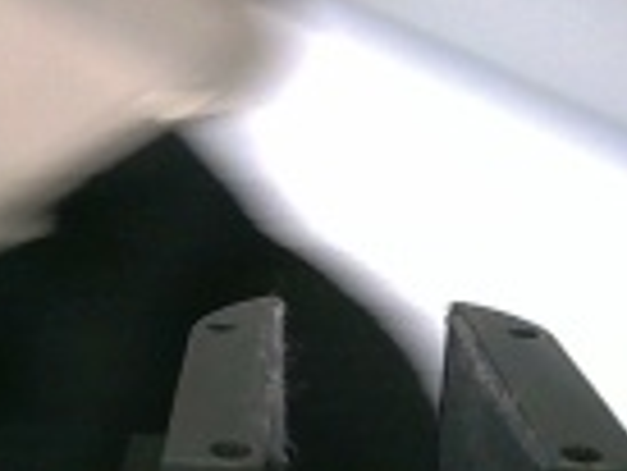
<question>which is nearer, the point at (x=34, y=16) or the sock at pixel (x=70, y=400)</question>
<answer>The sock at pixel (x=70, y=400).</answer>
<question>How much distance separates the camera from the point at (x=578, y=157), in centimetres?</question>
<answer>Roughly 21.6cm.</answer>
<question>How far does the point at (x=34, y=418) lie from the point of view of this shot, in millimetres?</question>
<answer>Roughly 178mm.</answer>
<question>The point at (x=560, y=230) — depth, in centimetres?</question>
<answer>Roughly 20.2cm.</answer>
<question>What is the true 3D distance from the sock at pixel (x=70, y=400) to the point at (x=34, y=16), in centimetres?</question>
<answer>Roughly 13.1cm.</answer>
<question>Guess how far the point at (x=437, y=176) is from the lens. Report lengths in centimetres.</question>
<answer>Roughly 21.6cm.</answer>
